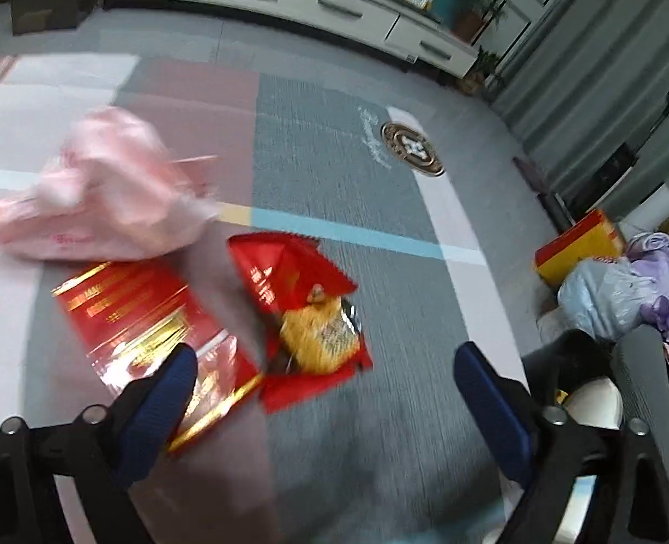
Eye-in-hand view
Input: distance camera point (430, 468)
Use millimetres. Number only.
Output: 170
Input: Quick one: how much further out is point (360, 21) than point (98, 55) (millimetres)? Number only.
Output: 1124
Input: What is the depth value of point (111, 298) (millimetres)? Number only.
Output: 123
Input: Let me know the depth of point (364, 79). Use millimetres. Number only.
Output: 1381
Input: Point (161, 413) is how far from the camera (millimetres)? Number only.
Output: 78
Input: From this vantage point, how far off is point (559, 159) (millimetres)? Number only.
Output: 1756
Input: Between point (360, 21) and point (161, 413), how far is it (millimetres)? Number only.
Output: 1813
